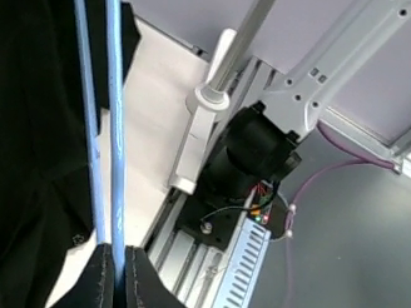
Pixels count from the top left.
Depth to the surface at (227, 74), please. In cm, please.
69.5 centimetres
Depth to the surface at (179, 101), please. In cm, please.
73.4 centimetres
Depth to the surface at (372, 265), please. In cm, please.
70.8 centimetres
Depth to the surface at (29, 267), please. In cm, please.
44.1 centimetres
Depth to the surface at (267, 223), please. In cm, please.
66.3 centimetres
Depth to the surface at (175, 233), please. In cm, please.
58.5 centimetres
